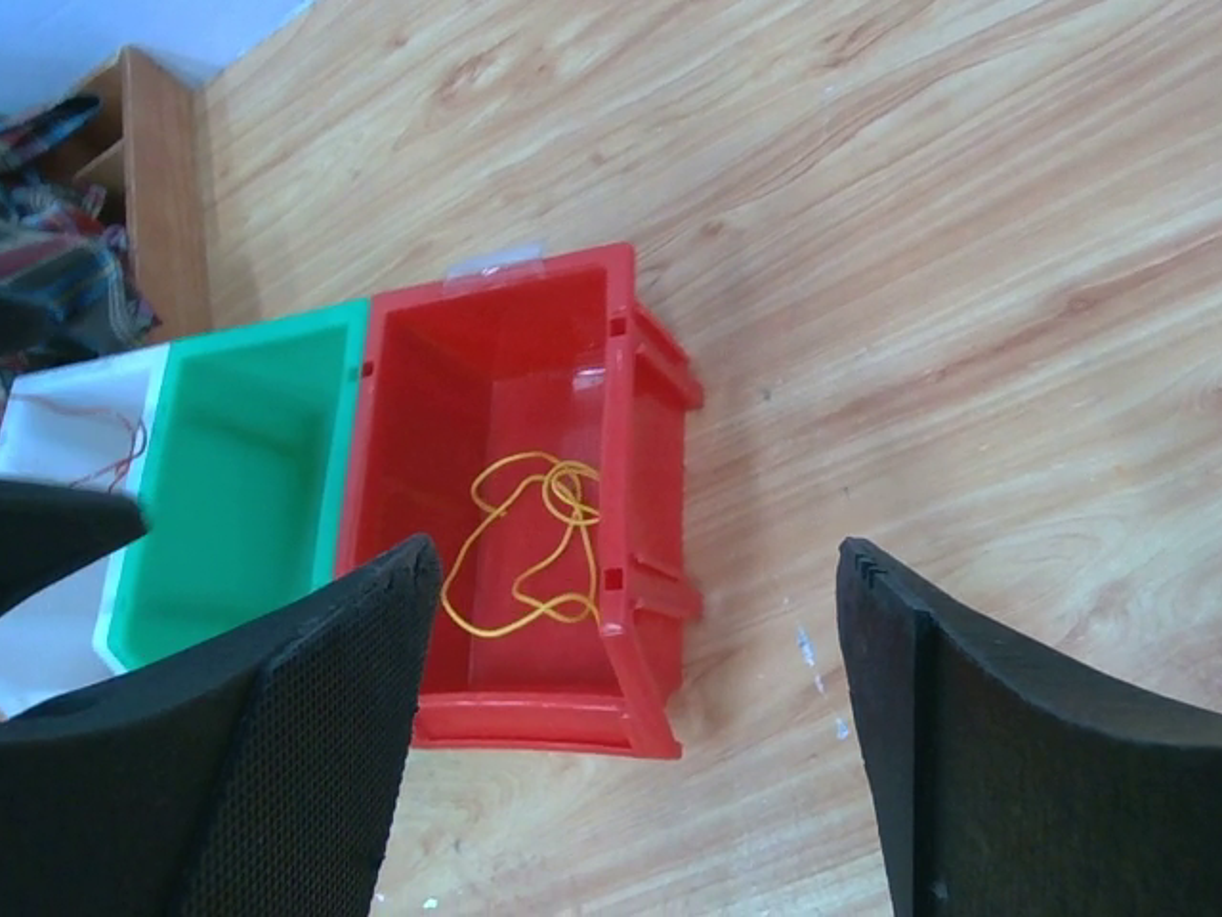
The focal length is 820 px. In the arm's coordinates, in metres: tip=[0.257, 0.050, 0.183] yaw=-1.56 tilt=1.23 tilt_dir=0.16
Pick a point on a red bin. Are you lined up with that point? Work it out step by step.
Red bin: pixel (526, 362)
Where the gripper would land if lowered straight down: (842, 650)
Gap right in the picture ≈ -0.132 m
Gap up in the picture ≈ 0.131 m
Picture right, in the arm's axes = (cos(yaw), sin(yaw)) = (cos(-1.56), sin(-1.56)) = (0.011, -1.000)
Picture up, in the arm's axes = (-sin(yaw), cos(yaw)) = (1.000, 0.011)
Move = gap right × picture right + gap up × picture up = -0.132 × (0.011, -1.000) + 0.131 × (1.000, 0.011) = (0.130, 0.133) m
Target = tip + move = (0.257, 0.050) + (0.130, 0.133) = (0.387, 0.183) m
Length of the move = √(0.130² + 0.133²) = 0.186 m
Lined up (within 0.02 m)? 0.186 ≥ 0.02, so no
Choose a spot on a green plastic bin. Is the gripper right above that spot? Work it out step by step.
Green plastic bin: pixel (243, 482)
Where the gripper would land if lowered straight down: (842, 650)
Gap right in the picture ≈ -0.282 m
Gap up in the picture ≈ 0.087 m
Picture right, in the arm's axes = (cos(yaw), sin(yaw)) = (cos(-1.56), sin(-1.56)) = (0.011, -1.000)
Picture up, in the arm's axes = (-sin(yaw), cos(yaw)) = (1.000, 0.011)
Move = gap right × picture right + gap up × picture up = -0.282 × (0.011, -1.000) + 0.087 × (1.000, 0.011) = (0.084, 0.283) m
Target = tip + move = (0.257, 0.050) + (0.084, 0.283) = (0.341, 0.333) m
Length of the move = √(0.084² + 0.283²) = 0.295 m
Lined up (within 0.02 m)? 0.295 ≥ 0.02, so no
